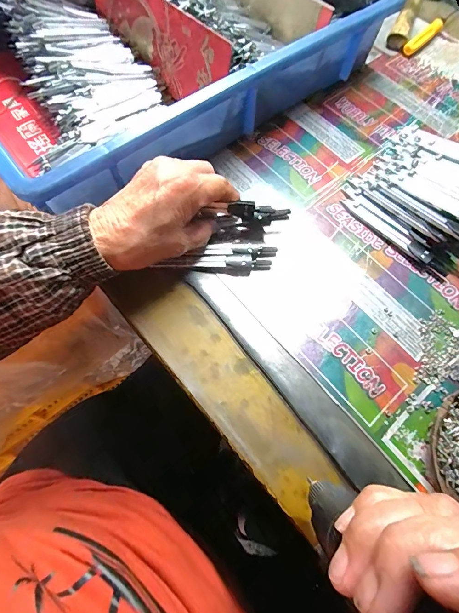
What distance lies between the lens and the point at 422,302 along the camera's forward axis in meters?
0.286

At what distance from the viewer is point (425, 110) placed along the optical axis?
376 mm

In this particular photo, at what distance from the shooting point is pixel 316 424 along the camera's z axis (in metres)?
0.247

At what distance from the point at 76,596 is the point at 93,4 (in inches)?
22.13

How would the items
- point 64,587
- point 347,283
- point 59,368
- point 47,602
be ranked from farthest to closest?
point 59,368 > point 347,283 > point 64,587 > point 47,602

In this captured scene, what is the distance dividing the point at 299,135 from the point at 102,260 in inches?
10.35

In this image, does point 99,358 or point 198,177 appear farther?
point 99,358

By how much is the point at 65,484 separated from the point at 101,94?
0.396 m

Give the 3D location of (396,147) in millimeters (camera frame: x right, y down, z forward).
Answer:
(178, -169, 348)

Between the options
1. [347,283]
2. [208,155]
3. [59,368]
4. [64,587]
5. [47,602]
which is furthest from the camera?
[59,368]

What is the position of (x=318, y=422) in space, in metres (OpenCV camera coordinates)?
(0.065, 0.085, 0.247)

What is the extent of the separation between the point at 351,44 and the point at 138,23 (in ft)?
0.753

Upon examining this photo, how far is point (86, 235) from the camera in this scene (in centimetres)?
21.8

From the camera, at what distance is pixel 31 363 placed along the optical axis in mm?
526

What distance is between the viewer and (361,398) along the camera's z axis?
256 mm

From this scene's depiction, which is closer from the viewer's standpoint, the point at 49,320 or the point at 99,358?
the point at 49,320

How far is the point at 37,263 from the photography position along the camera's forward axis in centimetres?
21.4

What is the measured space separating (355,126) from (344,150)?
0.042m

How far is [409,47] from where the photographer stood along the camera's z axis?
0.401 meters

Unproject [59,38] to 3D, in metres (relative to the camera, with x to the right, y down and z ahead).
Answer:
(-0.177, -0.280, 0.343)

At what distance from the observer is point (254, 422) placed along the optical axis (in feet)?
0.821

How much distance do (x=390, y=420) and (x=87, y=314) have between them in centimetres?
45.9

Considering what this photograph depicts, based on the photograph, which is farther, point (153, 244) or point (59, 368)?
point (59, 368)
